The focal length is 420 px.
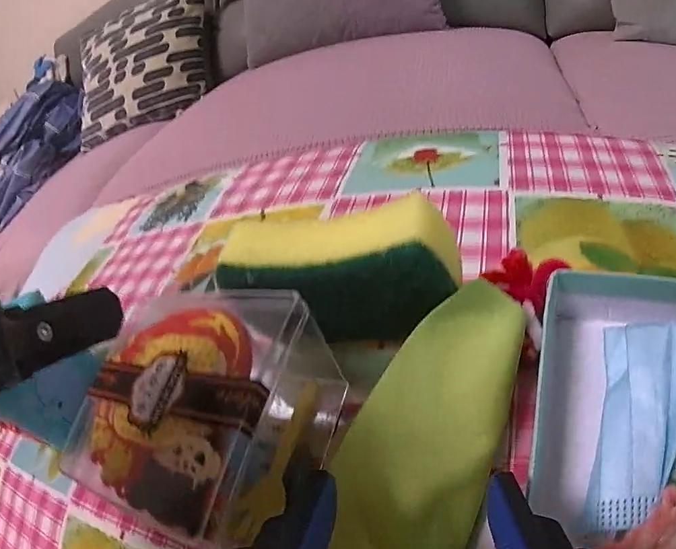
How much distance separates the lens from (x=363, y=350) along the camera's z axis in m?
0.200

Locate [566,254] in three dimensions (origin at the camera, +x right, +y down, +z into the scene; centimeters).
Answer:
(12.4, -1.6, 20.4)

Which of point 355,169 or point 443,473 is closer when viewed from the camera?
point 443,473

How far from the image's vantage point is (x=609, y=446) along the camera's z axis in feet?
0.370

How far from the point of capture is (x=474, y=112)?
0.393m

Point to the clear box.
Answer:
(198, 408)

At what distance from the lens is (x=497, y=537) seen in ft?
0.272

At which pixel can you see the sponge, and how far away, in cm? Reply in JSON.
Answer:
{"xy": [347, 261], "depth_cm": 14.8}

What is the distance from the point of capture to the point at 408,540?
0.111 m

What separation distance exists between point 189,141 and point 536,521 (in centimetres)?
66.6

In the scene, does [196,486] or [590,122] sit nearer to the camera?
[196,486]

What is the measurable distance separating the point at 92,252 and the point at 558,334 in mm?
464

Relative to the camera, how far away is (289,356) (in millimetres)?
141

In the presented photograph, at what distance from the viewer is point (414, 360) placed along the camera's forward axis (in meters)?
0.149

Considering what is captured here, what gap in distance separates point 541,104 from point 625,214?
0.231 meters

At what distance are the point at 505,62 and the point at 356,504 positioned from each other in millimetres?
591

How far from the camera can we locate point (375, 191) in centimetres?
29.8

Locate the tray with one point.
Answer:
[555,328]

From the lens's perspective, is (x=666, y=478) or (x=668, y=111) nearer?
(x=666, y=478)

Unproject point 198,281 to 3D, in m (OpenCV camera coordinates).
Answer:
(-0.101, 0.001, 0.291)
